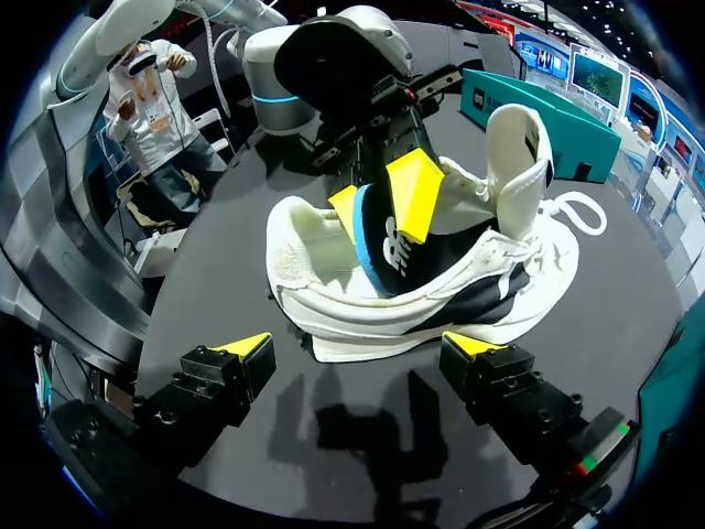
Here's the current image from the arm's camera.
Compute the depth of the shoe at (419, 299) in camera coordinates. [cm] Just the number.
11.2
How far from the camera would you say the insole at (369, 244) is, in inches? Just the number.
3.8
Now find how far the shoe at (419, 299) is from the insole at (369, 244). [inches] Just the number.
1.6
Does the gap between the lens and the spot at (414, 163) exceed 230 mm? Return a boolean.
false
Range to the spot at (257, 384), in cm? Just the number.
8.3
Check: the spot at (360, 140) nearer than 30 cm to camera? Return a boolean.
true
